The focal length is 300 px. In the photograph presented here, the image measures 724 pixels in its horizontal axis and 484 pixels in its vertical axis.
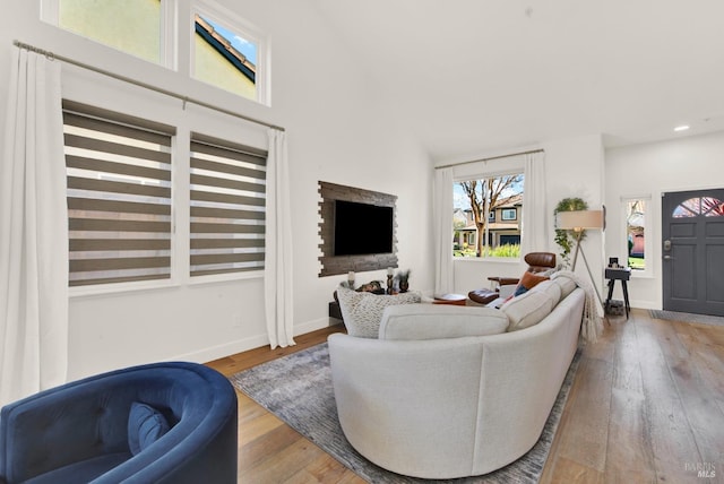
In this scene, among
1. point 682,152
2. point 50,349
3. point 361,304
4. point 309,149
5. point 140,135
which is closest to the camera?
point 361,304

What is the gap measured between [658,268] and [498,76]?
4049 millimetres

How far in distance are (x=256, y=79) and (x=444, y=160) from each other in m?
3.93

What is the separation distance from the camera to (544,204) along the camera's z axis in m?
4.93

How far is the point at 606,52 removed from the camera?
3365 mm

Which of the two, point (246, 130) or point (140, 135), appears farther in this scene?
point (246, 130)

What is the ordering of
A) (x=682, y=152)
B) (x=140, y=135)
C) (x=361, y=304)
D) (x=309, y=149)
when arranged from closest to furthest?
1. (x=361, y=304)
2. (x=140, y=135)
3. (x=309, y=149)
4. (x=682, y=152)

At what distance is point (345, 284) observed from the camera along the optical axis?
3.94m

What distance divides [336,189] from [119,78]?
92.9 inches

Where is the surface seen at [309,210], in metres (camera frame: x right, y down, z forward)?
(-0.64, -0.38, 3.71)

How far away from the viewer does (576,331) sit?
2.55 m

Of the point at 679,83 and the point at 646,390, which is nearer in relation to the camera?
the point at 646,390

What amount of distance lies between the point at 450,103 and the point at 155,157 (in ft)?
13.1

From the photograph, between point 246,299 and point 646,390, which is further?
point 246,299

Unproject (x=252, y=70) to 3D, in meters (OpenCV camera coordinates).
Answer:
(-1.19, -1.87, 3.33)

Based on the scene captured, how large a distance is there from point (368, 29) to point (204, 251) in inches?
131

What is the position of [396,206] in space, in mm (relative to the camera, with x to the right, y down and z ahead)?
(582, -601, 5141)

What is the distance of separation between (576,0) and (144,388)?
14.7 feet

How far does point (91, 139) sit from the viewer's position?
2.29m

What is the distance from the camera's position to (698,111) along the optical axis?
392 centimetres

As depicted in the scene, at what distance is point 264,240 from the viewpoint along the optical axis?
334 cm

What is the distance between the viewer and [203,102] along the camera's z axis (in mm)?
2760

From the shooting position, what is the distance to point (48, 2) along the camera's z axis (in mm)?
2107
